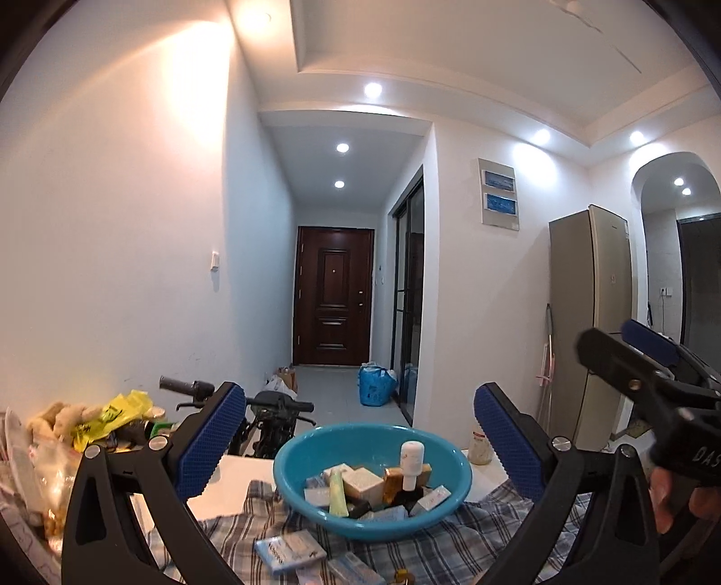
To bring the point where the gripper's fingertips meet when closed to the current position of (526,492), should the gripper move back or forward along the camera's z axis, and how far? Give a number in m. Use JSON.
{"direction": "back", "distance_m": 0.069}

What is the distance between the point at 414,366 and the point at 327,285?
2.180 meters

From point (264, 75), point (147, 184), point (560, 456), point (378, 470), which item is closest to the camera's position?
point (560, 456)

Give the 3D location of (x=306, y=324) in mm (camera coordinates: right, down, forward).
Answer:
(-834, 314, 4219)

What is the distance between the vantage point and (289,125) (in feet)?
5.683

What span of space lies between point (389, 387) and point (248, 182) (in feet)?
7.616

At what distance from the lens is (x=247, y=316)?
1894 mm

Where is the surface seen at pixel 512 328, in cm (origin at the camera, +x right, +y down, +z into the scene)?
(104.2, 16.8, 169.7)

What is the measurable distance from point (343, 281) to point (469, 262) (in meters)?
2.763

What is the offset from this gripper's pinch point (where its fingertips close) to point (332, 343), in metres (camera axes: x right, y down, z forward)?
(-0.434, 0.575, 4.138)

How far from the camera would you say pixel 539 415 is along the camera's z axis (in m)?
1.652

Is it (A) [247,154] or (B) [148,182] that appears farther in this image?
(A) [247,154]

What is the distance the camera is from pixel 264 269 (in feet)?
7.588

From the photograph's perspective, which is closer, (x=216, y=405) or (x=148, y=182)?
(x=216, y=405)

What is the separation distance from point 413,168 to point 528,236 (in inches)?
44.26

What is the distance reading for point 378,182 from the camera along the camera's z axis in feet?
9.723

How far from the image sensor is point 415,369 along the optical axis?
2.475 metres

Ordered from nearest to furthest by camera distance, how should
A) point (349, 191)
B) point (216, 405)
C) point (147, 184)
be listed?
1. point (216, 405)
2. point (147, 184)
3. point (349, 191)

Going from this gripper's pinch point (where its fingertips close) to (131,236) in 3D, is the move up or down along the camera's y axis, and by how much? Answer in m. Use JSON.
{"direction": "up", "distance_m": 0.236}

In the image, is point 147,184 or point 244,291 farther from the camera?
point 244,291

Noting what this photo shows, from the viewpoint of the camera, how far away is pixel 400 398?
110.61 inches

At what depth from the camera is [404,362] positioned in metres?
2.840

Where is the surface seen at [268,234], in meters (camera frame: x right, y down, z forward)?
(-0.838, -0.639, 2.375)

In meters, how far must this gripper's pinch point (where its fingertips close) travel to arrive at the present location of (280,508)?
0.405

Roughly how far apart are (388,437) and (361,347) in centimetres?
375.8

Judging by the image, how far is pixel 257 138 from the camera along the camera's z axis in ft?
5.358

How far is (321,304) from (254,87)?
326.1cm
